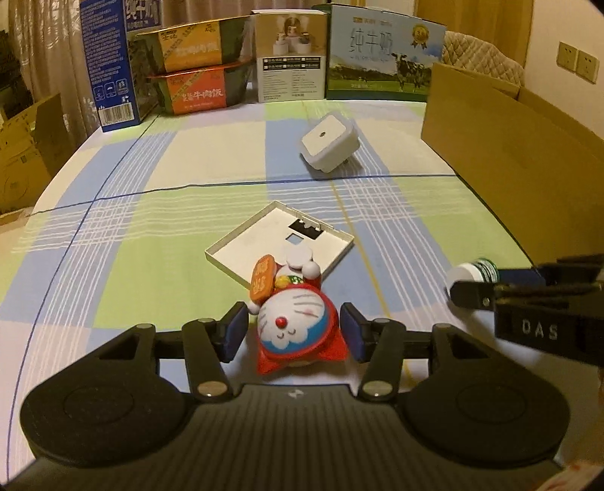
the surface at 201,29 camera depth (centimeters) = 33.6
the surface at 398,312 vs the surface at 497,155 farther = surface at 497,155
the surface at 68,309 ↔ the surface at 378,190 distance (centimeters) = 32.1
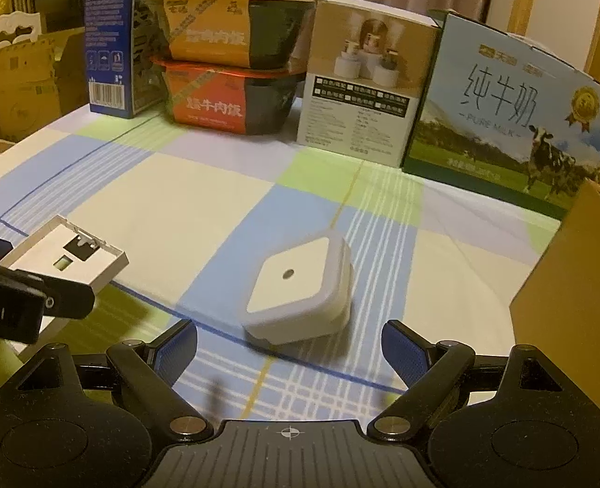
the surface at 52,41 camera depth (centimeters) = 69.4
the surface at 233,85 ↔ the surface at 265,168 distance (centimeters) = 10.4
